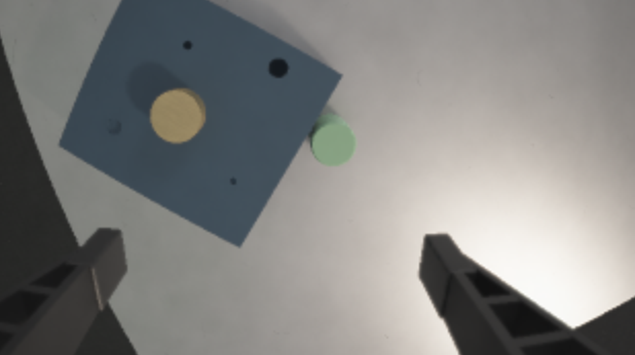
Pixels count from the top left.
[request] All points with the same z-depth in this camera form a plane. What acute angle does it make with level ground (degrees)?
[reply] 18 degrees.
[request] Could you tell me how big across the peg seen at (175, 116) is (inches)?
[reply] 1.4 inches.
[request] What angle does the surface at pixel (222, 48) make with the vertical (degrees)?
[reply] 90 degrees.
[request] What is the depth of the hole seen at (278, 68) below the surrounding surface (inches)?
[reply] 0.6 inches.
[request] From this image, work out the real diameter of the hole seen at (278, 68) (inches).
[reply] 0.5 inches.
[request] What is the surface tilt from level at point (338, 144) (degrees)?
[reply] 0 degrees.
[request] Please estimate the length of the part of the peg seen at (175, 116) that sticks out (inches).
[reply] 0.6 inches.
